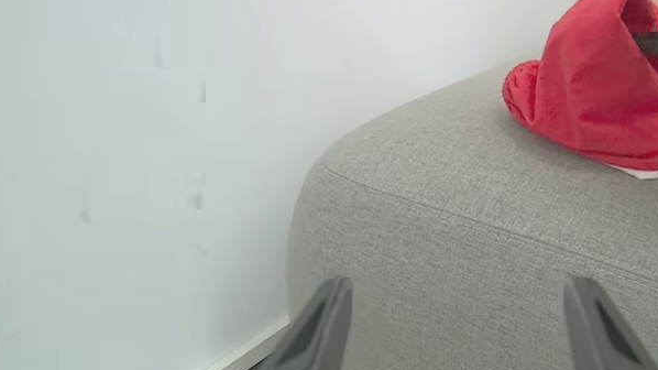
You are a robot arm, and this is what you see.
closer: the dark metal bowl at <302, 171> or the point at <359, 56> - not visible
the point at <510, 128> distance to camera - 15.5 inches
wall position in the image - <22, 77>
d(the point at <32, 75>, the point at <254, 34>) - 7.3 inches
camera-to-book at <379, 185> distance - no book visible
